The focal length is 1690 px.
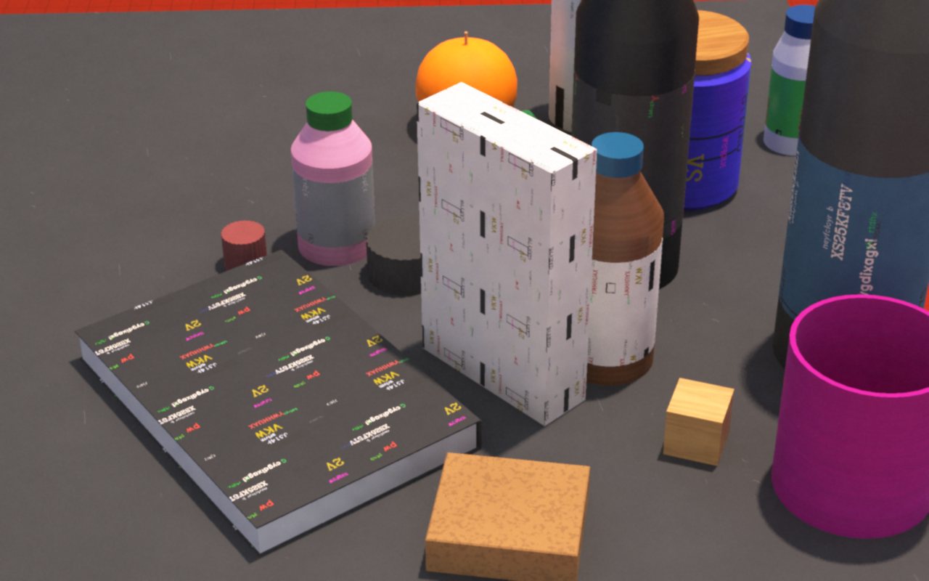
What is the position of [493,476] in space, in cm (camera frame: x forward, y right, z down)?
(93.9, 1.6, 10.3)

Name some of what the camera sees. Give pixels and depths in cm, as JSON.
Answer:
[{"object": "box", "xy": [508, 518], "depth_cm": 91.1}]

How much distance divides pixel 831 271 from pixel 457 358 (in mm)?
233

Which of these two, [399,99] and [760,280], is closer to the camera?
[760,280]

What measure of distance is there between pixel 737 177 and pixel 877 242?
248 mm

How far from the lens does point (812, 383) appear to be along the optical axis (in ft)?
2.933

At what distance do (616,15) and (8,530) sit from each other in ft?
1.515

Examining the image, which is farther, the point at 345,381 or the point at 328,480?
the point at 345,381

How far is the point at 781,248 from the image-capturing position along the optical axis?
3.822 feet

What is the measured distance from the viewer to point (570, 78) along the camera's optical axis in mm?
1262

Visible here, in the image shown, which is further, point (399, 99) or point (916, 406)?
point (399, 99)

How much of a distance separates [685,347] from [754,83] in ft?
1.183

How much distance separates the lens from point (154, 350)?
3.405 feet

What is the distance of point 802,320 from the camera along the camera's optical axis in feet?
3.057

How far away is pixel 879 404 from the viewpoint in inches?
34.54

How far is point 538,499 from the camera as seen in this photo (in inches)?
36.37

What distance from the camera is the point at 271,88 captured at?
53.40 inches

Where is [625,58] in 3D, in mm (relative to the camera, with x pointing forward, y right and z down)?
(1020, 97, -140)
